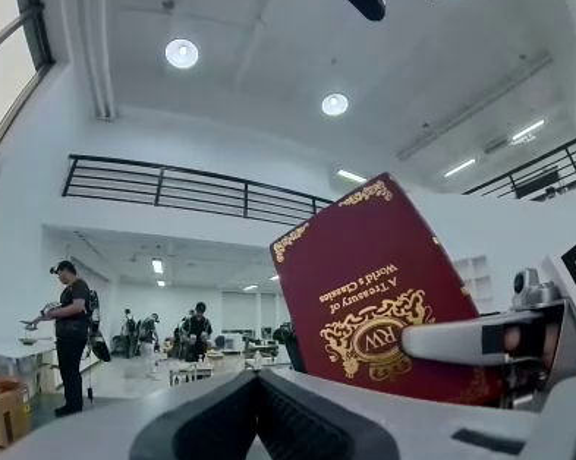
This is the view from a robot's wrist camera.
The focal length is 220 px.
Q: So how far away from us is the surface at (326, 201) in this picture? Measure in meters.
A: roughly 5.151 m
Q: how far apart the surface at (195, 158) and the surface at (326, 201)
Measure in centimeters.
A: roughly 295.7 cm
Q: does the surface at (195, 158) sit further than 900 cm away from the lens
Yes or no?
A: no
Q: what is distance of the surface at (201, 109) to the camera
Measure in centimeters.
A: roughly 431.1 cm
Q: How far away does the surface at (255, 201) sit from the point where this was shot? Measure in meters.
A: roughly 4.198 m
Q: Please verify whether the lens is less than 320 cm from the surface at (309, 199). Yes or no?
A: no
